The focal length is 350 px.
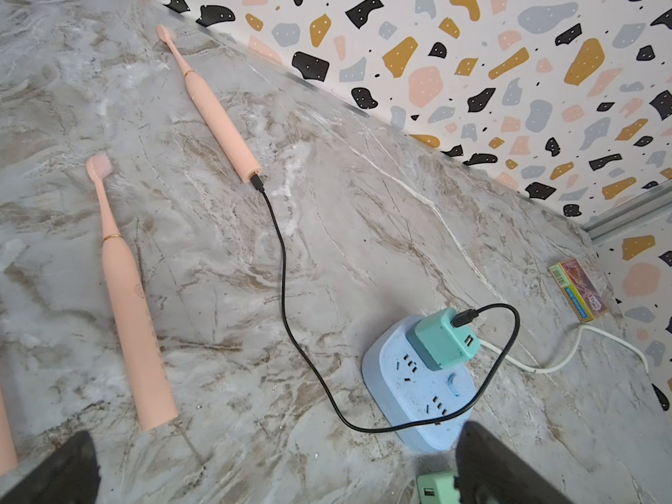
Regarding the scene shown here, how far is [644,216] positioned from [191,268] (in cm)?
84.4

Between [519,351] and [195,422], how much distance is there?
0.41 meters

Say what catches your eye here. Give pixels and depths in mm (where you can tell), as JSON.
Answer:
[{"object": "power strip", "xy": [418, 382], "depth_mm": 342}, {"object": "black cable", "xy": [283, 266]}]

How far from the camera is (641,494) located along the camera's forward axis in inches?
19.92

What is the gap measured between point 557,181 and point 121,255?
756 millimetres

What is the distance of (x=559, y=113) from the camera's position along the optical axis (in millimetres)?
625

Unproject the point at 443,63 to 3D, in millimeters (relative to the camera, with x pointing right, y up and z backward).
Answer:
(147, 255, -546)

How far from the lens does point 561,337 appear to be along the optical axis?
56.8 cm

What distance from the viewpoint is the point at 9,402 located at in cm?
18.8

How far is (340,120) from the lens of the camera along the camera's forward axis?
513 mm

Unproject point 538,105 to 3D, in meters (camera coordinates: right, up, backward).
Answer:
(0.302, 0.212, -0.614)

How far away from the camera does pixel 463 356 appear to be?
32.7 centimetres

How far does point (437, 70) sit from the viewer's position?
55.3cm

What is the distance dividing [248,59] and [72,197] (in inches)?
11.88

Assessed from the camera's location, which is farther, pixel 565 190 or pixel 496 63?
pixel 565 190

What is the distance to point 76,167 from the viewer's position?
10.60 inches

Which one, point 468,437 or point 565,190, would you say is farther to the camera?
point 565,190

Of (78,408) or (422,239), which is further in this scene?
(422,239)
